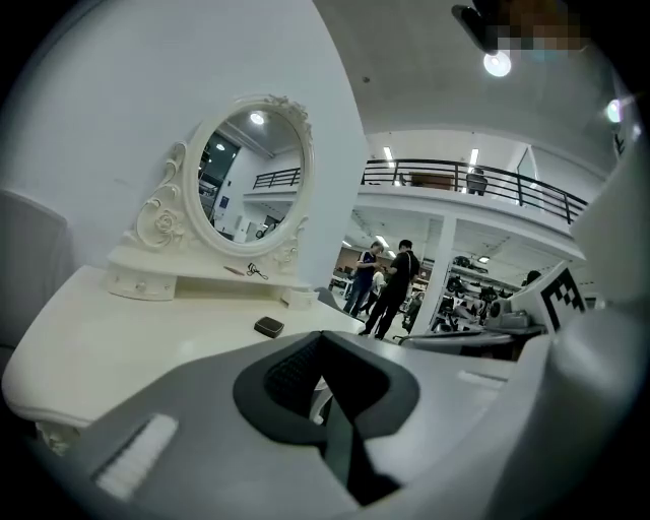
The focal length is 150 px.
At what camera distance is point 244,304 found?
1.567 feet

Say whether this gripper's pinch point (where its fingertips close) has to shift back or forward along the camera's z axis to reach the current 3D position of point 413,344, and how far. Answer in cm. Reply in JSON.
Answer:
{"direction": "forward", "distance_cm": 4.6}

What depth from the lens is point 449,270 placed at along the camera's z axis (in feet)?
7.134

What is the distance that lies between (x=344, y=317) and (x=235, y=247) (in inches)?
22.45

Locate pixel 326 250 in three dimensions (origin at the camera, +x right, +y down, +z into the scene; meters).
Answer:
(0.031, -0.058, 1.053)

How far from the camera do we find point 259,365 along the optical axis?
0.058m

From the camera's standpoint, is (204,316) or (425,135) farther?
(425,135)

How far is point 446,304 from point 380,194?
2550 millimetres

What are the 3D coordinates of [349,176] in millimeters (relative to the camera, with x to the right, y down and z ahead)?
(209, -619, 1057)

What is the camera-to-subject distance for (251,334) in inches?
13.21

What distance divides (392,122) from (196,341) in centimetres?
430.7

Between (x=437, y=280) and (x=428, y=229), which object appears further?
(x=428, y=229)

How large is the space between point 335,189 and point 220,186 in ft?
2.299

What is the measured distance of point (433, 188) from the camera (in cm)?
244.4

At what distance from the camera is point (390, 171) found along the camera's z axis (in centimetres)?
316.4

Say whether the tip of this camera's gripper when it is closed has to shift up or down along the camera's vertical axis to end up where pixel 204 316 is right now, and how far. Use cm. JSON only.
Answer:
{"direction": "down", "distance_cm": 9.2}

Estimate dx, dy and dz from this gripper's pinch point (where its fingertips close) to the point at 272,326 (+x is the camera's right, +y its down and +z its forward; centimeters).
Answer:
(-13.9, 12.8, 26.9)

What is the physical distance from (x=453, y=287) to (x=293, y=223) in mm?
2864

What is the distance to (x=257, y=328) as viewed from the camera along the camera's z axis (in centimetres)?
35.8

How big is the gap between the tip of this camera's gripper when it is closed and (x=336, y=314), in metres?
0.653

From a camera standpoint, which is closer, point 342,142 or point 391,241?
point 342,142

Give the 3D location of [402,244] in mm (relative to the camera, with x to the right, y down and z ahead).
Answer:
(1353, -242, 2389)

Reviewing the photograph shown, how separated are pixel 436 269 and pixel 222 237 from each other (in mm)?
2900

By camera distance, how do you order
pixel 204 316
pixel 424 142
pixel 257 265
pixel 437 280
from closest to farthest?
pixel 204 316 → pixel 257 265 → pixel 437 280 → pixel 424 142

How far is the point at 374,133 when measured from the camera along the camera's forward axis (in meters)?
3.028

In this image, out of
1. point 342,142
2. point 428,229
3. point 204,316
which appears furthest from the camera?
point 428,229

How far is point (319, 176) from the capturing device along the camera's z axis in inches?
30.95
